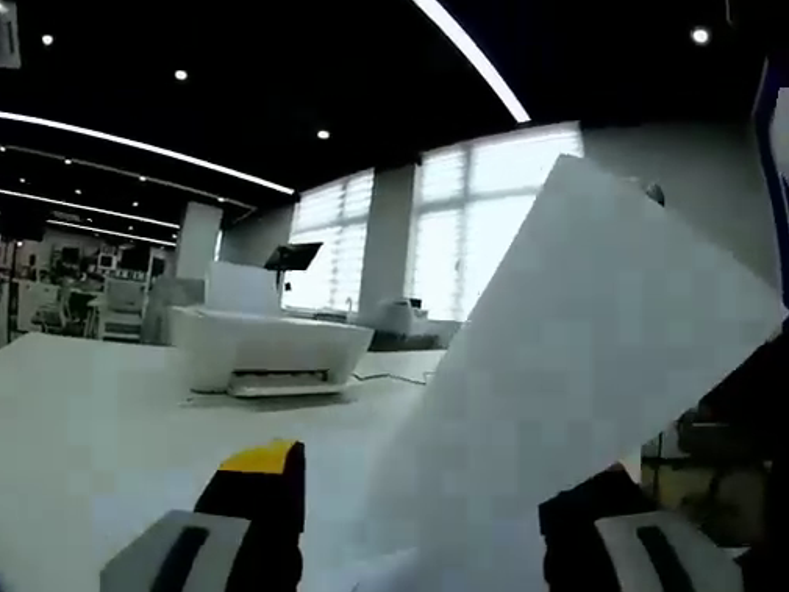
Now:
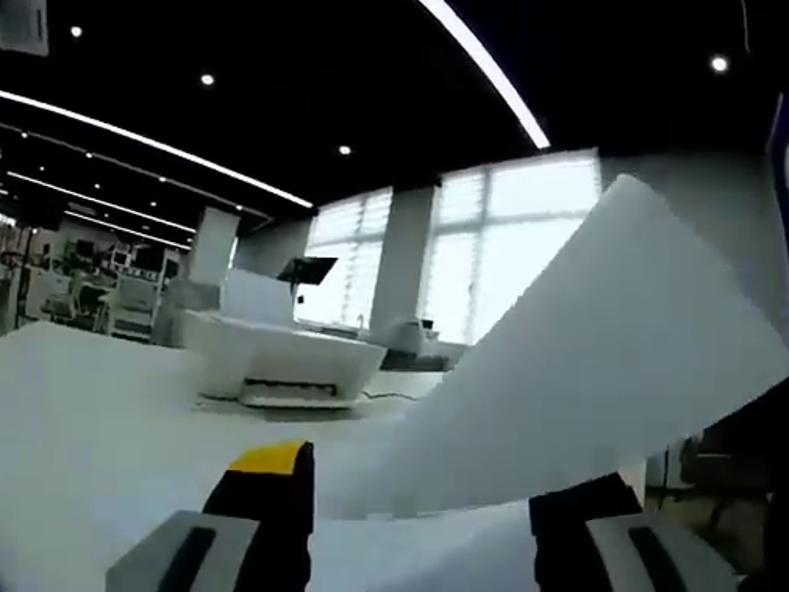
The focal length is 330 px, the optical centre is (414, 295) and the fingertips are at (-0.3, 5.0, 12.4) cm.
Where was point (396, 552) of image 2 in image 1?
[390, 547]
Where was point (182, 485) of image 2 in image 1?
[177, 481]
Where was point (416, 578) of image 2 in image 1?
[410, 572]
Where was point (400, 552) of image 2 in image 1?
[395, 547]
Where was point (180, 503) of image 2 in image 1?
[173, 502]
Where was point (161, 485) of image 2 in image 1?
[155, 482]
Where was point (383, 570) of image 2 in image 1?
[377, 566]
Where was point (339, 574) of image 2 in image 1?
[331, 571]
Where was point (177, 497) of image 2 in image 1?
[172, 493]
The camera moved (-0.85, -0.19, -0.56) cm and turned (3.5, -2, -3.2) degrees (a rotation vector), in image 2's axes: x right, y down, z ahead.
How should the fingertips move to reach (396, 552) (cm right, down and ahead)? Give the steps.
Same point in image 1: (390, 547)
Lens distortion: too large to triangulate
Depth by eye ≈ 20.4 cm
Right of the camera ≈ -1.5 cm
Down from the camera ≈ 20.5 cm
From the fingertips = (right, down, depth) - fingertips = (-1.5, 20.5, 20.4) - (-0.3, 5.0, 12.4) = (-1.2, 15.5, 8.0) cm
Between the fingers? no
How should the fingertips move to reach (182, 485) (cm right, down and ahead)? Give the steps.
Same point in image 1: (177, 481)
Lens distortion: too large to triangulate
Depth by eye ≈ 20.9 cm
Right of the camera ≈ -21.5 cm
Down from the camera ≈ 17.5 cm
From the fingertips = (right, down, depth) - fingertips = (-21.5, 17.5, 20.9) - (-0.3, 5.0, 12.4) = (-21.2, 12.5, 8.5) cm
Between the fingers? no
